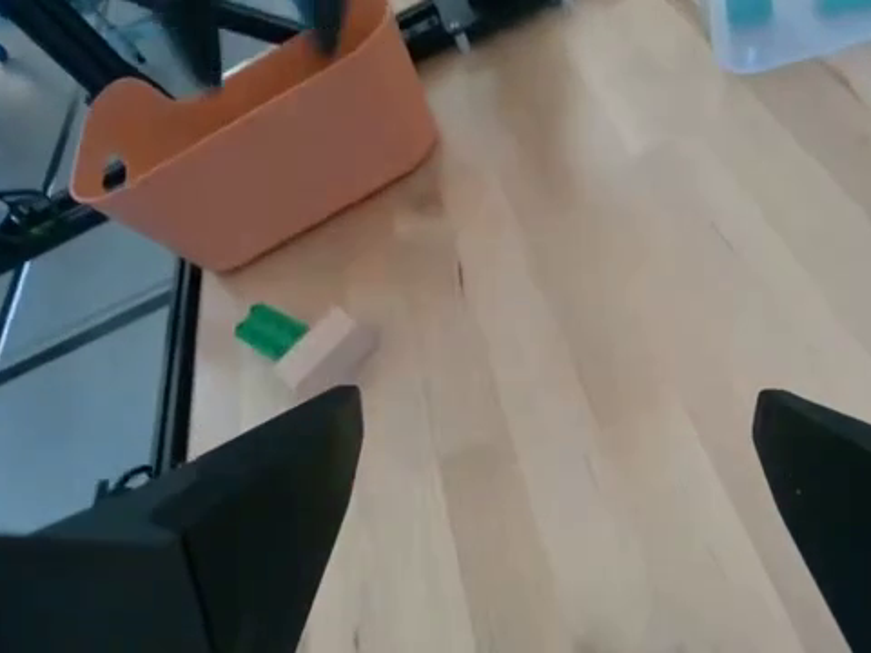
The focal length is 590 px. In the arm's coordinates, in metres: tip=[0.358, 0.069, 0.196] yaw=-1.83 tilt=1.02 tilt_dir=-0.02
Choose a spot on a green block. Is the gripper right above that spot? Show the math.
Green block: at (269, 329)
Spot straight below the gripper: (681, 605)
Offset right in the picture ≈ -0.248 m
Offset up in the picture ≈ 0.190 m
Picture right, in the arm's axes = (cos(yaw), sin(yaw)) = (cos(-1.83), sin(-1.83)) = (-0.256, -0.967)
Picture up, in the arm's axes = (-sin(yaw), cos(yaw)) = (0.967, -0.256)
Move = offset right × picture right + offset up × picture up = -0.248 × (-0.256, -0.967) + 0.190 × (0.967, -0.256) = (0.247, 0.191) m
Target = tip + move = (0.358, 0.069) + (0.247, 0.191) = (0.605, 0.260) m
Length of the move = √(0.247² + 0.191²) = 0.312 m
Lined up (within 0.02 m)? 0.312 ≥ 0.02, so no
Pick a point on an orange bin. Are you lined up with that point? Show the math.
Orange bin: at (253, 156)
Spot straight below the gripper: (681, 605)
Offset right in the picture ≈ -0.231 m
Offset up in the picture ≈ 0.285 m
Picture right, in the arm's axes = (cos(yaw), sin(yaw)) = (cos(-1.83), sin(-1.83)) = (-0.256, -0.967)
Picture up, in the arm's axes = (-sin(yaw), cos(yaw)) = (0.967, -0.256)
Move = offset right × picture right + offset up × picture up = -0.231 × (-0.256, -0.967) + 0.285 × (0.967, -0.256) = (0.335, 0.150) m
Target = tip + move = (0.358, 0.069) + (0.335, 0.150) = (0.693, 0.219) m
Length of the move = √(0.335² + 0.150²) = 0.367 m
Lined up (within 0.02 m)? 0.367 ≥ 0.02, so no
